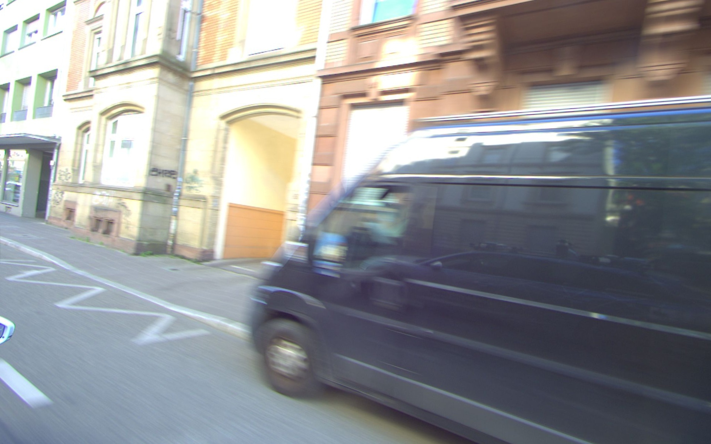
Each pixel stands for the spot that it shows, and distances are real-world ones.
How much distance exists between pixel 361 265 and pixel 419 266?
1.75ft

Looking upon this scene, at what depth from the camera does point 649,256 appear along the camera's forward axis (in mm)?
1898

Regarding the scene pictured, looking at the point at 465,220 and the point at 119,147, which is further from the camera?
the point at 119,147

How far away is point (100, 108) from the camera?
11.4 meters

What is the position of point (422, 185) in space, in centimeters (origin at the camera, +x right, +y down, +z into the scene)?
(47, -32, 260)

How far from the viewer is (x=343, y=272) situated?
116 inches

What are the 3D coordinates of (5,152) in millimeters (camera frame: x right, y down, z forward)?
(-17644, -3812, 18354)

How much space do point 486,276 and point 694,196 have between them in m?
1.09

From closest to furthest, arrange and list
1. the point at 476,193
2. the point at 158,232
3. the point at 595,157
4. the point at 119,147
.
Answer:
1. the point at 595,157
2. the point at 476,193
3. the point at 158,232
4. the point at 119,147

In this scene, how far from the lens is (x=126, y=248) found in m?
9.90

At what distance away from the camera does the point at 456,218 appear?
2465 millimetres

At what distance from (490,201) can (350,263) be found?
3.53 feet

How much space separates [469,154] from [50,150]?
1998cm

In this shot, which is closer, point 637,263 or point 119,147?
point 637,263

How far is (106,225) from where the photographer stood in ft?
35.1

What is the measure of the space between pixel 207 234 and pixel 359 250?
7.89 m

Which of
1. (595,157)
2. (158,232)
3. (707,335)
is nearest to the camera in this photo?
(707,335)

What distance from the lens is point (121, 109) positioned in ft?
36.2

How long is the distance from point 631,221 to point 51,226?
1856cm

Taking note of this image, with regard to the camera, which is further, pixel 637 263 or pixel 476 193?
pixel 476 193

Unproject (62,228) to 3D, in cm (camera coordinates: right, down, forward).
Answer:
(-1151, -11, 1429)

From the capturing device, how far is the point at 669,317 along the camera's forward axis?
6.02 ft

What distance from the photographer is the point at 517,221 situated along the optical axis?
88.1 inches
